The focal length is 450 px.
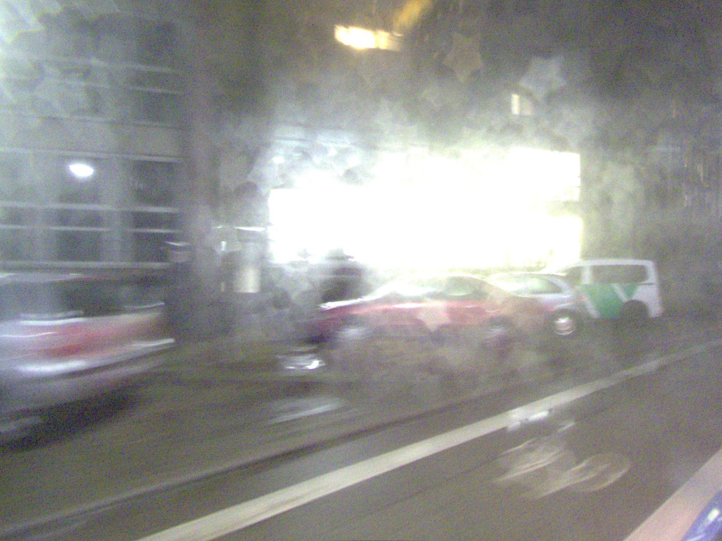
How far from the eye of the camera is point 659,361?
11.4 m

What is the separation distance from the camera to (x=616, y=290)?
1162 cm

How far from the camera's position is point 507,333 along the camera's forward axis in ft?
25.9

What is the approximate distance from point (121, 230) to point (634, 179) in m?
30.4

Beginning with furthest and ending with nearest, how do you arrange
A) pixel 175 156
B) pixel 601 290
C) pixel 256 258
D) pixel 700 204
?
pixel 700 204
pixel 256 258
pixel 175 156
pixel 601 290

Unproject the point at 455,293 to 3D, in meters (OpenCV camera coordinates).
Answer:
(1.70, 0.40, 8.04)

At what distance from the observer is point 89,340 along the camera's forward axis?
159 inches

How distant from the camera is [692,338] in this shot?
9.74 meters

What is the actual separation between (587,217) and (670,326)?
16.2 metres

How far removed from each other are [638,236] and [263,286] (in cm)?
2742

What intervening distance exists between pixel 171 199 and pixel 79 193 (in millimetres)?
4994

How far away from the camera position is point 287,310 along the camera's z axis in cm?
1223

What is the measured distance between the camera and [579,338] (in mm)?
9381

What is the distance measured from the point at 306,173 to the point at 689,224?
96.5 ft

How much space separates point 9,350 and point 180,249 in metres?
7.56

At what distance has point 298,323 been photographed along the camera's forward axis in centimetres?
1146

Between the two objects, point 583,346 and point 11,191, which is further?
point 11,191

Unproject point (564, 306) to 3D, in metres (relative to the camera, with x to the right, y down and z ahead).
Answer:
(4.48, 0.77, 9.75)

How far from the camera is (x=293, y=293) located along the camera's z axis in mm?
12268

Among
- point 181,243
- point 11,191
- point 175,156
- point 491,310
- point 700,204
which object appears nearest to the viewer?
point 491,310

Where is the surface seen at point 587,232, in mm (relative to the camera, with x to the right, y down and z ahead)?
(13168, -2122, 25648)

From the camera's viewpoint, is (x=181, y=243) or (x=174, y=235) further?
(x=174, y=235)

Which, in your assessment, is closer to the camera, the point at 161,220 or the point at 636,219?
the point at 161,220
